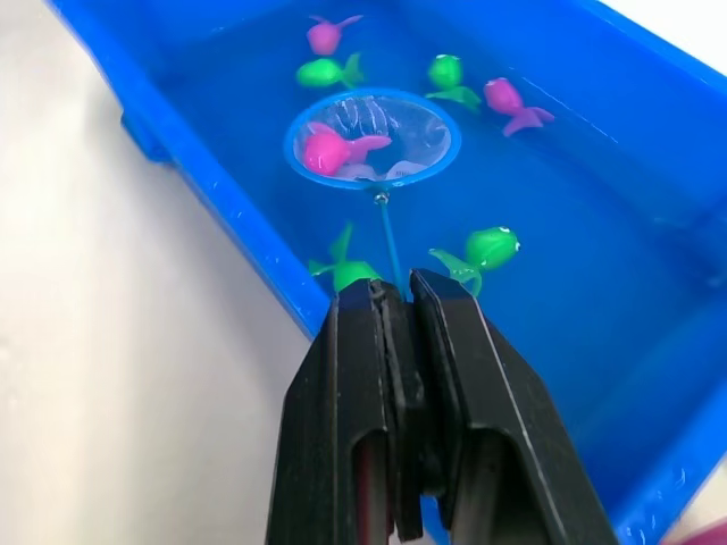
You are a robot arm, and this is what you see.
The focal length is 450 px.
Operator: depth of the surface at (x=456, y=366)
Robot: 2.4 in
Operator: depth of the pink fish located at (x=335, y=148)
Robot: 7.7 in
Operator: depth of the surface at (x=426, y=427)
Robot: 2.4 in
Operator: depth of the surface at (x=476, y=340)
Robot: 2.6 in
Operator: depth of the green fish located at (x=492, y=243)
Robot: 7.5 in
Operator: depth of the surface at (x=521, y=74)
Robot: 9.4 in
